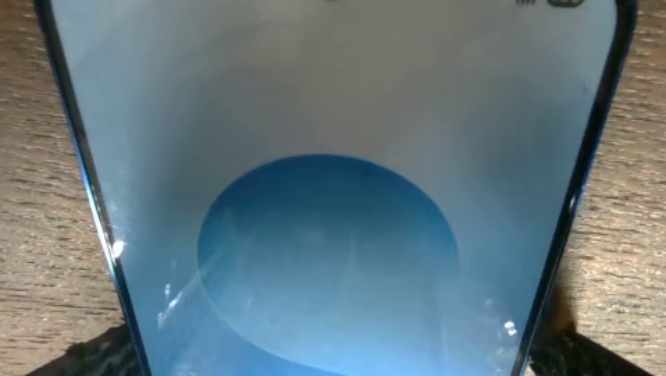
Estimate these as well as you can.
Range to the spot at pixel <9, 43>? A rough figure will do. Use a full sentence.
Along the camera's viewing axis, the spot at pixel <9, 43> is 0.07 m out.
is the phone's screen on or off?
on
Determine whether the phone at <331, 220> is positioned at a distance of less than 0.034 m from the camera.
No.
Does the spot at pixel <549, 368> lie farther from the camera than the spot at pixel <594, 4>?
Yes.
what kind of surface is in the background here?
brown wood-grain surface
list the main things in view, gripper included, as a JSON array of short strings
["phone", "wood-grain surface", "dark gripper fingers"]
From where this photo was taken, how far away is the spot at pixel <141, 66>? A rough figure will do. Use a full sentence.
The spot at pixel <141, 66> is at a depth of 0.07 m.
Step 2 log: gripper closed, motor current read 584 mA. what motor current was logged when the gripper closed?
584 mA
